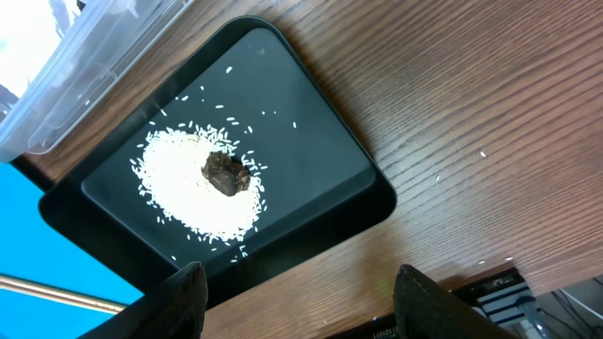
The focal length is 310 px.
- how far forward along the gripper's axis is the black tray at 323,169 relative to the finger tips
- ~7.0 inches
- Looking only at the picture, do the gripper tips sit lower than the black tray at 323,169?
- yes
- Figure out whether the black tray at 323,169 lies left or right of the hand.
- right
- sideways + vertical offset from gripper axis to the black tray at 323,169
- 0.8 inches to the right / 1.7 inches down
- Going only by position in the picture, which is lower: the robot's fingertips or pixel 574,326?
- pixel 574,326
